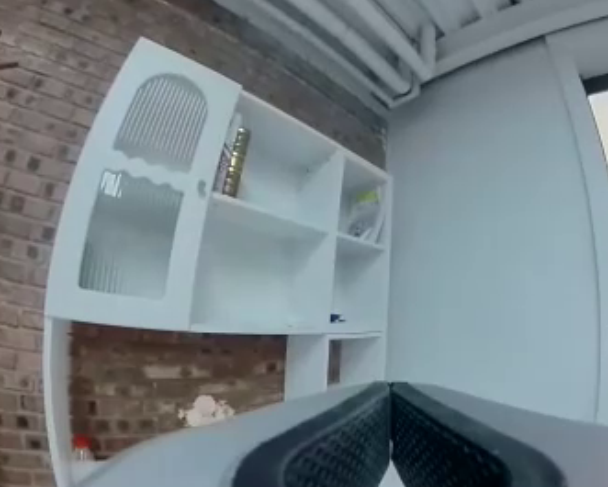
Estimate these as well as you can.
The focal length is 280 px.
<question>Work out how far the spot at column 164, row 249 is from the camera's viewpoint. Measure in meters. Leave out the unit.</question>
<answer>0.616</answer>
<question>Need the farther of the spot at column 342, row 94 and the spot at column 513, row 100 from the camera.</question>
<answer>spot at column 342, row 94</answer>
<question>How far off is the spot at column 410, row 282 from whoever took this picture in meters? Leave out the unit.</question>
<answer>1.303</answer>
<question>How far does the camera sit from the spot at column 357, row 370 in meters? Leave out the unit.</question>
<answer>1.053</answer>
